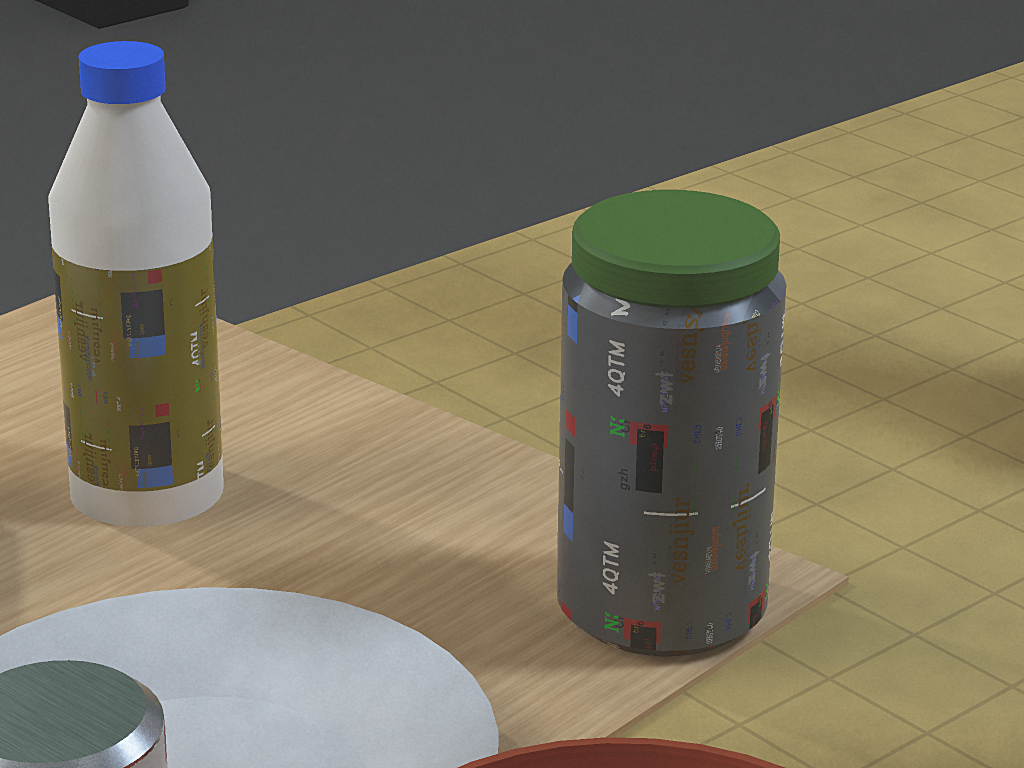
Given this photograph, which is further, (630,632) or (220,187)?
(220,187)

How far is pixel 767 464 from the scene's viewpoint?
900mm

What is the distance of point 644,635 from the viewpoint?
908 mm

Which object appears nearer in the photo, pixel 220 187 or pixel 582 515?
pixel 582 515

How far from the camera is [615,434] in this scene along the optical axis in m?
0.880

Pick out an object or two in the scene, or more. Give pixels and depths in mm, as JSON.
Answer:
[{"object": "bottle", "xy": [135, 301], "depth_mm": 956}]

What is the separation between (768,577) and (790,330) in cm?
25.3

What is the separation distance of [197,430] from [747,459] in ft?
0.725

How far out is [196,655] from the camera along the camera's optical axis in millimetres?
896

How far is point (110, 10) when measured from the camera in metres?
3.372

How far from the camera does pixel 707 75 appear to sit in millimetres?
3237

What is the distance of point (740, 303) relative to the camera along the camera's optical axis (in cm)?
86.4

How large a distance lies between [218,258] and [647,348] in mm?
1901

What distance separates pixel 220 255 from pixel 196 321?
5.820 feet

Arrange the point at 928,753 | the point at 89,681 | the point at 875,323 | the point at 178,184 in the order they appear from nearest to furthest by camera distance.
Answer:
the point at 89,681 < the point at 928,753 < the point at 178,184 < the point at 875,323

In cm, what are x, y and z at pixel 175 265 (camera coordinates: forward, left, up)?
(95.7, 12.1, 4.3)

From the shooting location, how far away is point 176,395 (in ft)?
3.209

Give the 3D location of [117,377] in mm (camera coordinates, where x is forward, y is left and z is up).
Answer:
(969, 144, 2)
